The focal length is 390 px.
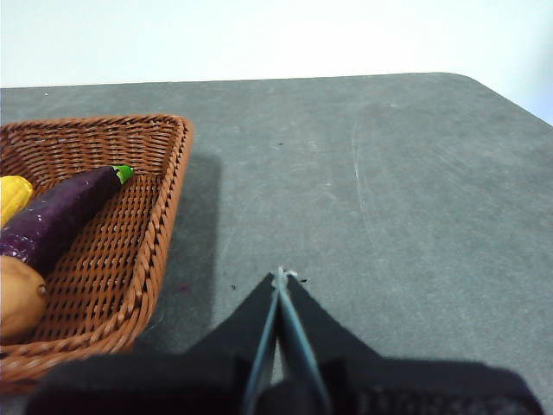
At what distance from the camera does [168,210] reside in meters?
0.270

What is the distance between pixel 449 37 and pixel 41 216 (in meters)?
0.708

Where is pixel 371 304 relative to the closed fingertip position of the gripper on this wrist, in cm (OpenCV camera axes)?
(6.3, 4.4, 14.5)

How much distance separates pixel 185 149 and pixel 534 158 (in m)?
0.396

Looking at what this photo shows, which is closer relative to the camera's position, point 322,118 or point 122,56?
point 322,118

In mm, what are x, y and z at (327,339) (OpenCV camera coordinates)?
(10, 29, 86)

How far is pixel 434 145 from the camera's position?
0.489 metres

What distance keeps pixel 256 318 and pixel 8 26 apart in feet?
2.503

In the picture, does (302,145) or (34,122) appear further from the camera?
(302,145)

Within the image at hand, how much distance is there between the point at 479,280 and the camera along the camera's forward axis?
29.7 cm

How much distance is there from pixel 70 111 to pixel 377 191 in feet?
1.577

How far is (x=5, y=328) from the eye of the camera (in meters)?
0.203

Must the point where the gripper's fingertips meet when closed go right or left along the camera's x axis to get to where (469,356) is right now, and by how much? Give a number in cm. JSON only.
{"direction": "right", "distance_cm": 11.6}

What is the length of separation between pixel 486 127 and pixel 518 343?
36.5cm

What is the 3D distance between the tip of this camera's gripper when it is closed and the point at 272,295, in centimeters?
2.5

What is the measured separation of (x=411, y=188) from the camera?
0.407 metres

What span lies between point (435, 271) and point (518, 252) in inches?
3.03

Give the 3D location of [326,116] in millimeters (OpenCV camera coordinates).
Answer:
(64, -134, 578)

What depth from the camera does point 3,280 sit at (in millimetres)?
207

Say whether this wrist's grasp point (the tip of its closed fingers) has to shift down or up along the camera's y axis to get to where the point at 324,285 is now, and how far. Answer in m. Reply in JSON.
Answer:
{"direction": "down", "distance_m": 0.034}

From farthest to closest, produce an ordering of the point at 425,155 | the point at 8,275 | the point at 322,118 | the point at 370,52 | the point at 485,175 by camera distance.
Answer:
the point at 370,52
the point at 322,118
the point at 425,155
the point at 485,175
the point at 8,275

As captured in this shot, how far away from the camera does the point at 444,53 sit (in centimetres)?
72.2

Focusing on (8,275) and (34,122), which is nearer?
(8,275)

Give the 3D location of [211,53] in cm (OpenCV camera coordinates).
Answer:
(-12.7, -26.9, 68.7)

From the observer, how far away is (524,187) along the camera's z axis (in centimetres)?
40.5

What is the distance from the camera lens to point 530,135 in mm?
511

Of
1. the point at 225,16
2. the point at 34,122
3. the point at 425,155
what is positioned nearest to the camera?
the point at 34,122
